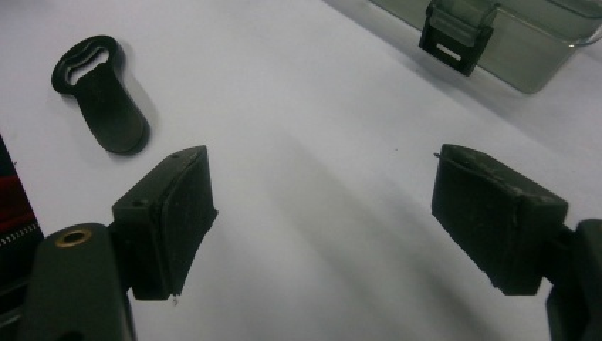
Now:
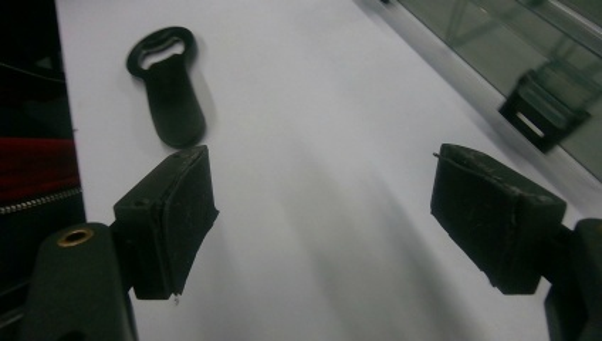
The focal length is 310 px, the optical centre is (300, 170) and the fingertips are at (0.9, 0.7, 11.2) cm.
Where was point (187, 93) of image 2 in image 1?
[123, 100]
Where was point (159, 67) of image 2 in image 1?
[87, 79]
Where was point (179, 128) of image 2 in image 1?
[121, 134]
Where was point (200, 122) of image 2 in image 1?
[143, 126]
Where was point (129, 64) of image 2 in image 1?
[56, 84]
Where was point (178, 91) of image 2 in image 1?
[113, 100]
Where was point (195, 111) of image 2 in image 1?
[135, 116]
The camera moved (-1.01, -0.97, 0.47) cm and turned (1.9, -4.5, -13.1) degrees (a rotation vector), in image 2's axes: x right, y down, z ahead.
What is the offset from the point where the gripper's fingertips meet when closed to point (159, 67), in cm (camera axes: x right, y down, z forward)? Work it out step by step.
Match in image 1: (87, 79)
Lens distortion: small
With the camera's turn undone = (87, 79) rotated by (-1.9, 4.5, 13.1) degrees = (146, 53)
Shift in y = 53 - 67 = -14 px
Pixels from centre = 53 - 170 = -117 px
Depth = (focal length · move down - pixels from centre · move ahead) / shift = (310 · (-0.97) - (-117) · 0.47) / (-14) = (-300.7 - (-54.99)) / (-14) = -245.71 / (-14) = 17.6 cm
Right of the camera = (x - centre x) · depth / focal length = (159 - 300) · 17.6 / 310 = -8.0 cm
Down from the camera = (y - centre y) · depth / focal length = (67 - 170) · 17.6 / 310 = -5.8 cm
From the fingertips = (right, down, depth) - fingertips = (-8.0, -5.8, 17.6) - (0.9, 0.7, 11.2) = (-8.9, -6.5, 6.4) cm
If I closed now, would that point be between the fingertips? no
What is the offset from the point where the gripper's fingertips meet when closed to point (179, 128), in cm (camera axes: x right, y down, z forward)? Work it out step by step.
Match in image 1: (121, 134)
Lens distortion: small
With the camera's turn undone = (121, 134) rotated by (-1.9, 4.5, 13.1) degrees = (164, 110)
Shift in y = 110 - 128 = -18 px
Pixels from centre = 110 - 170 = -60 px
Depth = (focal length · move down - pixels from centre · move ahead) / shift = (310 · (-0.97) - (-60) · 0.47) / (-18) = (-300.7 - (-28.2)) / (-18) = -272.5 / (-18) = 15.1 cm
Right of the camera = (x - centre x) · depth / focal length = (179 - 300) · 15.1 / 310 = -5.9 cm
Down from the camera = (y - centre y) · depth / focal length = (128 - 170) · 15.1 / 310 = -2.0 cm
From the fingertips = (right, down, depth) - fingertips = (-5.9, -2.0, 15.1) - (0.9, 0.7, 11.2) = (-6.8, -2.7, 3.9) cm
If I closed now, would that point be between the fingertips? no
